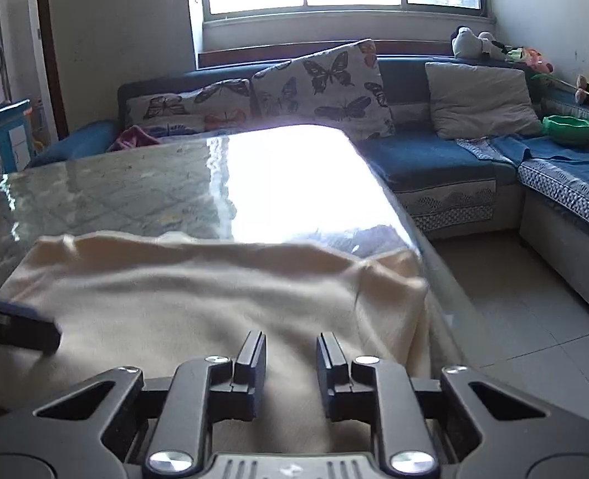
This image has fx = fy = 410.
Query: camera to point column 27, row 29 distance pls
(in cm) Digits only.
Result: 287.1
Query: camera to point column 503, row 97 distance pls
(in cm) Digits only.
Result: 180.4
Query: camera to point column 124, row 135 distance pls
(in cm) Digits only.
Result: 161.9
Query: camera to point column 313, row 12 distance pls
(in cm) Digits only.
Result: 234.4
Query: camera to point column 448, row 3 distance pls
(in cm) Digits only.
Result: 243.6
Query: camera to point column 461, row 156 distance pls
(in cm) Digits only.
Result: 151.9
